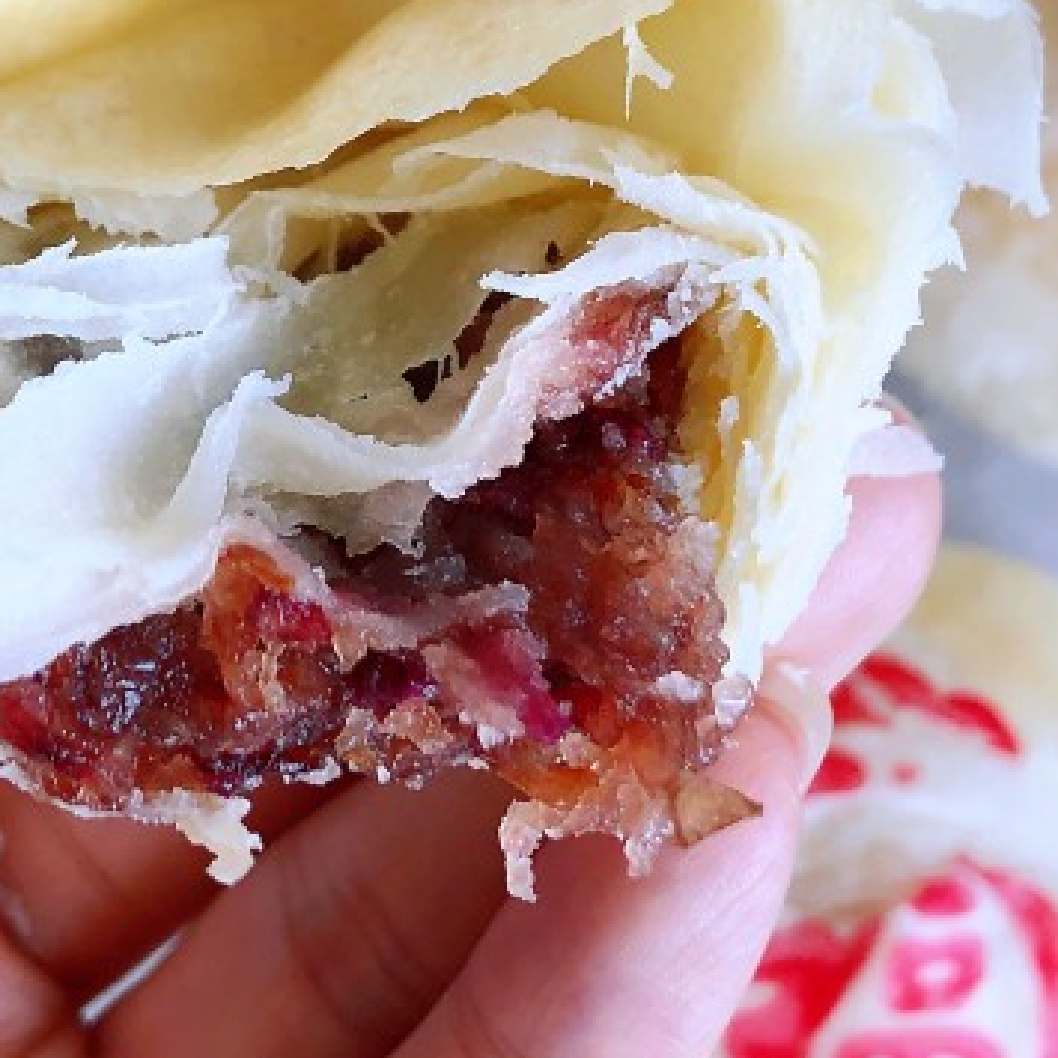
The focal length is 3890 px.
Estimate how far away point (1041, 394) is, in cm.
33.0
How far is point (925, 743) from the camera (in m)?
0.312
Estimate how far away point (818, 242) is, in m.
0.218
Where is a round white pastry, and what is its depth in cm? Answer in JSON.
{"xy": [970, 979], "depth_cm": 30.5}
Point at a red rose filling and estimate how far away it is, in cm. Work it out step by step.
Pixel: (433, 630)
Edge pixels: (31, 764), (704, 540)
Apparent size = sqrt((704 - 31)**2 + (764 - 540)**2) = 709 px
Physical size ~ 3.9 cm
Depth = focal length * physical size / apparent size = 3890 * 3.9 / 709 = 21.4 cm
